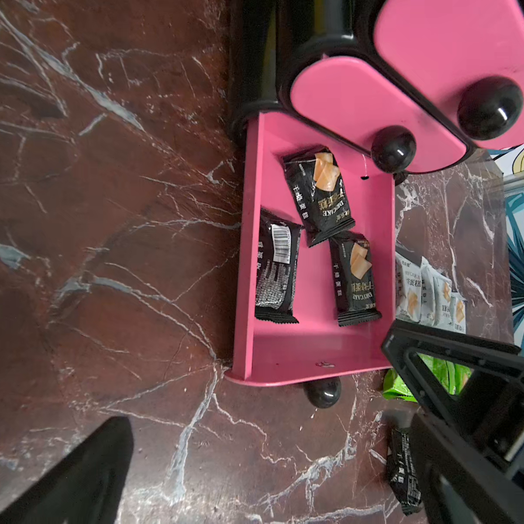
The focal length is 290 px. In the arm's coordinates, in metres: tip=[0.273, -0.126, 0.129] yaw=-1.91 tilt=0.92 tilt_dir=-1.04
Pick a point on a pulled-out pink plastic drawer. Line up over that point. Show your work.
Pulled-out pink plastic drawer: pixel (280, 353)
Going straight down, the gripper lands at: (149, 375)
Error right in the picture ≈ 0.095 m
Error up in the picture ≈ 0.007 m
Picture right, in the arm's axes = (cos(yaw), sin(yaw)) = (cos(-1.91), sin(-1.91)) = (-0.333, -0.943)
Picture up, in the arm's axes = (-sin(yaw), cos(yaw)) = (0.943, -0.333)
Move = error right · picture right + error up · picture up = 0.095 · (-0.333, -0.943) + 0.007 · (0.943, -0.333) = (-0.025, -0.092) m
Goal = tip + move = (0.273, -0.126) + (-0.025, -0.092) = (0.248, -0.218) m
Distance to move = √((-0.025)² + (-0.092)²) = 0.095 m
Lined up before the move (within 0.02 m)? 0.095 ≥ 0.02, so no
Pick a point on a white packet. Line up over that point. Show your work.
White packet: pixel (408, 274)
Going straight down, the gripper lands at: (149, 375)
Error right in the picture ≈ 0.291 m
Error up in the picture ≈ 0.081 m
Picture right, in the arm's axes = (cos(yaw), sin(yaw)) = (cos(-1.91), sin(-1.91)) = (-0.333, -0.943)
Picture up, in the arm's axes = (-sin(yaw), cos(yaw)) = (0.943, -0.333)
Move = error right · picture right + error up · picture up = 0.291 · (-0.333, -0.943) + 0.081 · (0.943, -0.333) = (-0.021, -0.301) m
Goal = tip + move = (0.273, -0.126) + (-0.021, -0.301) = (0.252, -0.427) m
Distance to move = √((-0.021)² + (-0.301)²) = 0.302 m
Lined up before the move (within 0.02 m)? 0.302 ≥ 0.02, so no
